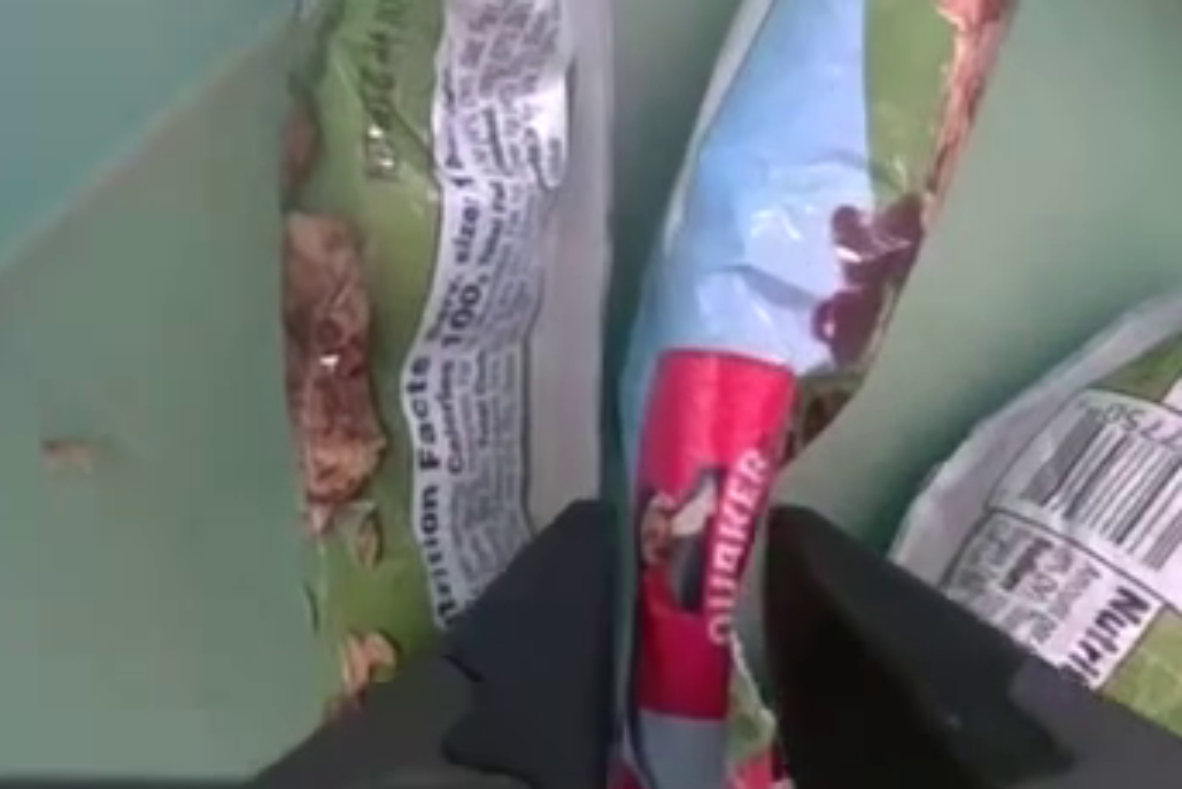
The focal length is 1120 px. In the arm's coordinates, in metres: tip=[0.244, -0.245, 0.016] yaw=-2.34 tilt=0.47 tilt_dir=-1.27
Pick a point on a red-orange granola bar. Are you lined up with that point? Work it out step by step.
Red-orange granola bar: pixel (770, 428)
Where the gripper would land: (691, 581)
Error right in the image ≈ 0.002 m
Error up in the image ≈ 0.014 m
Image right, in the arm's axes = (cos(yaw), sin(yaw)) = (cos(-2.34), sin(-2.34)) = (-0.696, -0.718)
Image up, in the arm's axes = (-sin(yaw), cos(yaw)) = (0.718, -0.696)
Move = error right × image right + error up × image up = 0.002 × (-0.696, -0.718) + 0.014 × (0.718, -0.696) = (0.009, -0.011) m
New position = tip + move = (0.244, -0.245) + (0.009, -0.011) = (0.253, -0.256) m
Length of the move = √(0.009² + (-0.011)²) = 0.014 m
Lined up (within 0.02 m)? 0.014 < 0.02, so yes
